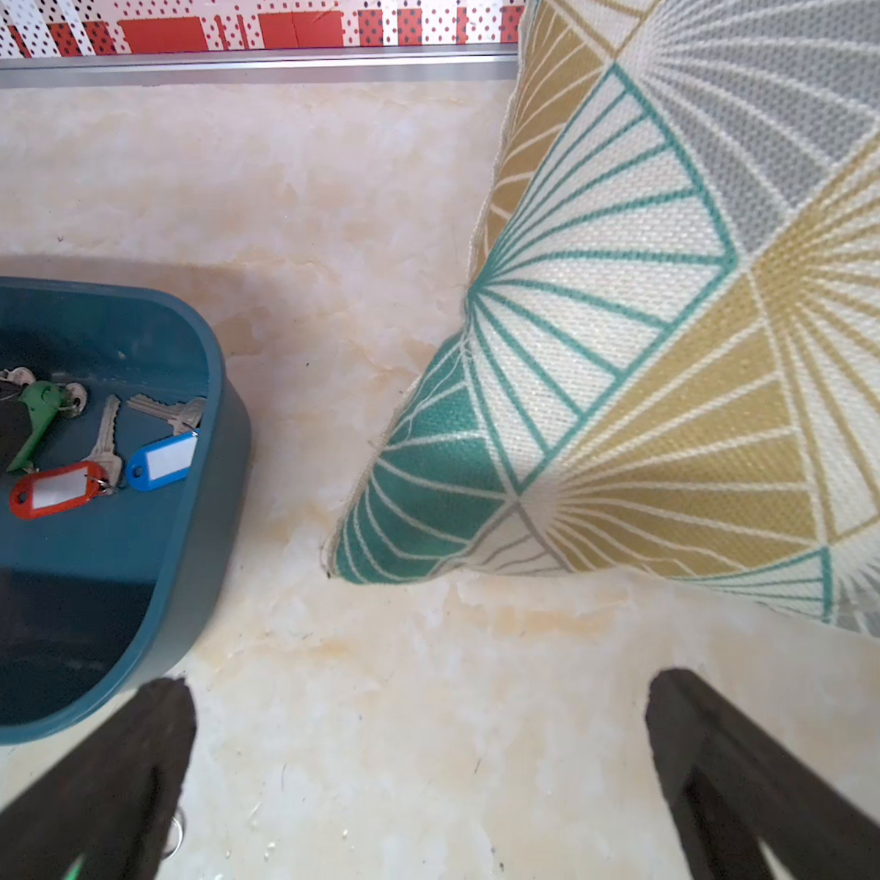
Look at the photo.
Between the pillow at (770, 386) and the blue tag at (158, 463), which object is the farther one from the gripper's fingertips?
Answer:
the blue tag
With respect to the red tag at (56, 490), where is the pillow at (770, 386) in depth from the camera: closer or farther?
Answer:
closer
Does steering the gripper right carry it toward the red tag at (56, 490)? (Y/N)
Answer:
N
